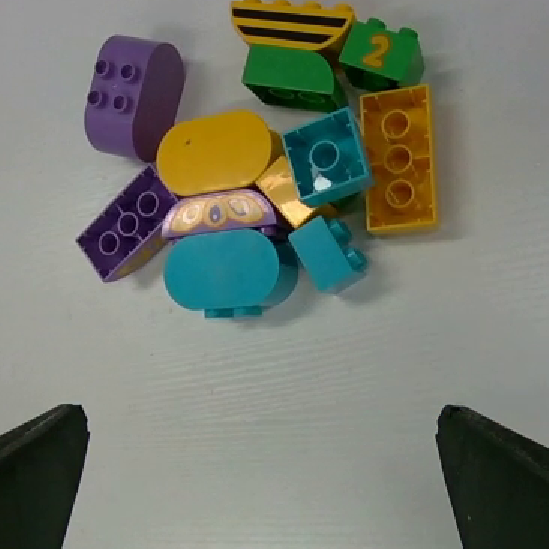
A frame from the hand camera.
[request] Suppose the image is mirrored across its horizontal midline. Is the purple rectangular plastic brick at column 138, row 74 then right or left of centre? Format: JSON
[reply] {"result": "left"}
[request] With image x growing to the right, if the target is the purple rectangular plastic brick at column 138, row 74 and the gripper is at the teal square plastic brick at column 326, row 150, is the error (target x minus gripper x) negative or positive? Format: JSON
[reply] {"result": "negative"}
